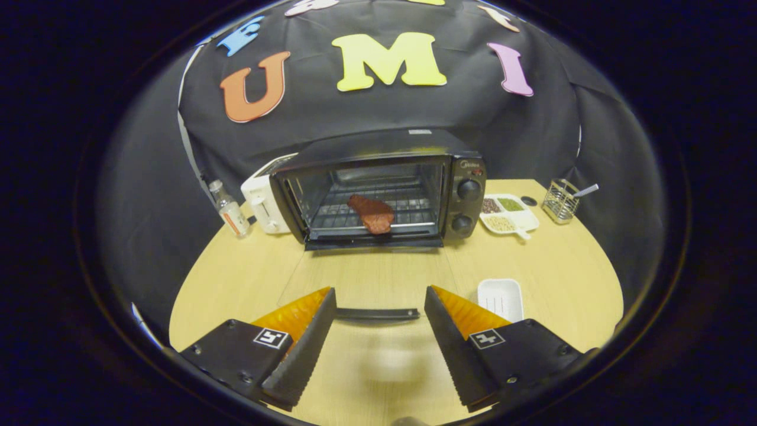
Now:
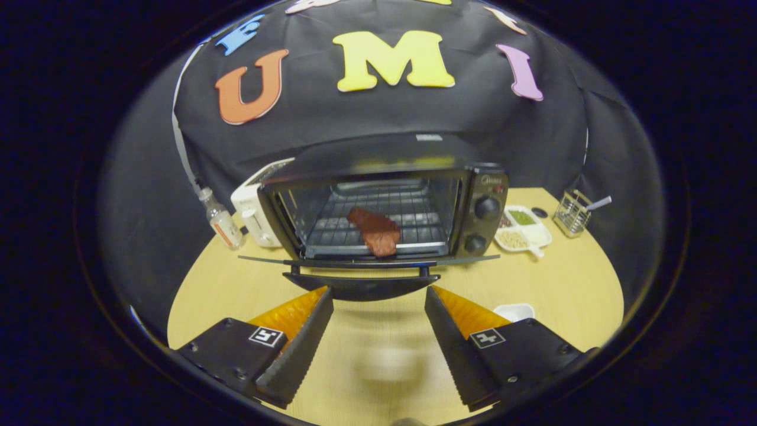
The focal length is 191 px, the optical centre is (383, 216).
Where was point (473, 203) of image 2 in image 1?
[455, 185]
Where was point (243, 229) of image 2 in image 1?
[251, 219]
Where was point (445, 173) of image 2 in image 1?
[431, 160]
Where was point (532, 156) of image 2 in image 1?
[523, 149]
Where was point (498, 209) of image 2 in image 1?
[478, 189]
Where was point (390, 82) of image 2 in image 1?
[385, 82]
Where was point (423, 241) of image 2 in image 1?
[415, 222]
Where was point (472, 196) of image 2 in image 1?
[454, 179]
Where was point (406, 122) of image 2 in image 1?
[401, 119]
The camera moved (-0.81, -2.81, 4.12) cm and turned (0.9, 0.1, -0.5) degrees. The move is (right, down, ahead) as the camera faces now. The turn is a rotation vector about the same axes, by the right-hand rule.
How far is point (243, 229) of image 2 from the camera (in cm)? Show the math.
In image 1: (251, 219)
Lens distortion: too large to triangulate
Depth by eye ≈ 45.3 cm
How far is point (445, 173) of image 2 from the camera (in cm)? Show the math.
In image 1: (431, 160)
Lens distortion: too large to triangulate
Depth by eye ≈ 21.1 cm
